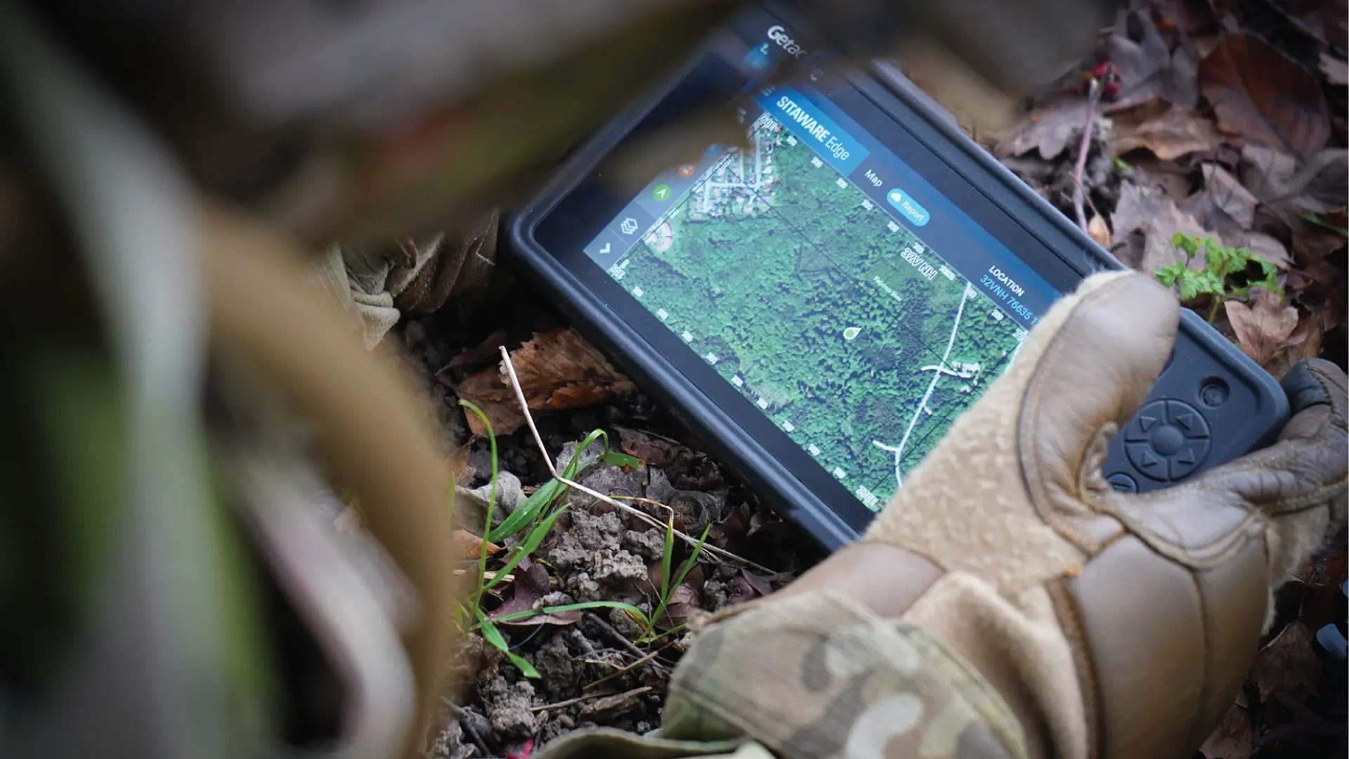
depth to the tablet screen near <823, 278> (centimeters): 33.5
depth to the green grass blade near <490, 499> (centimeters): 31.0
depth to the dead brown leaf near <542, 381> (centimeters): 33.5
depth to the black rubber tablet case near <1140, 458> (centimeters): 29.9
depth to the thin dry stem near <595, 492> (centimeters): 32.2
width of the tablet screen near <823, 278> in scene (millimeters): 82
